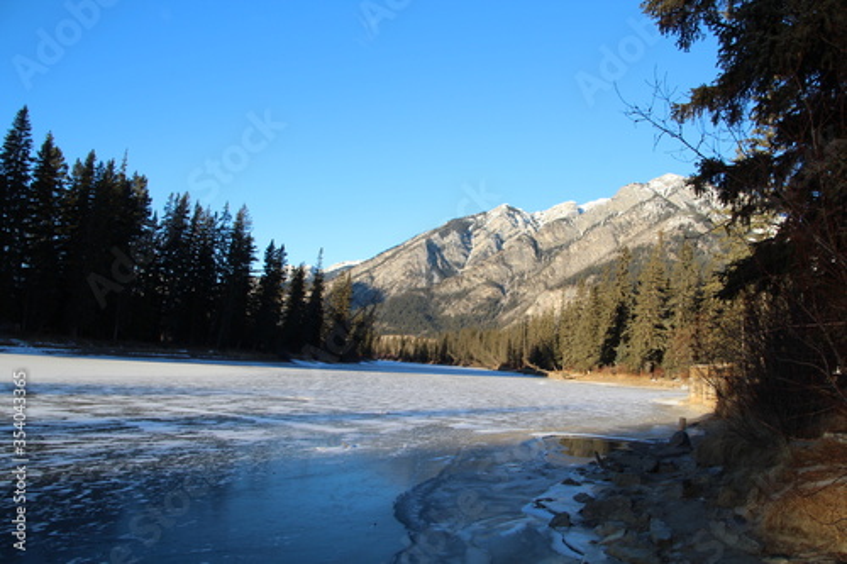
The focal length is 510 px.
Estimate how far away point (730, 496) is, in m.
5.547
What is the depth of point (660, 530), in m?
4.941
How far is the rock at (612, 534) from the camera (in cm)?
516.4
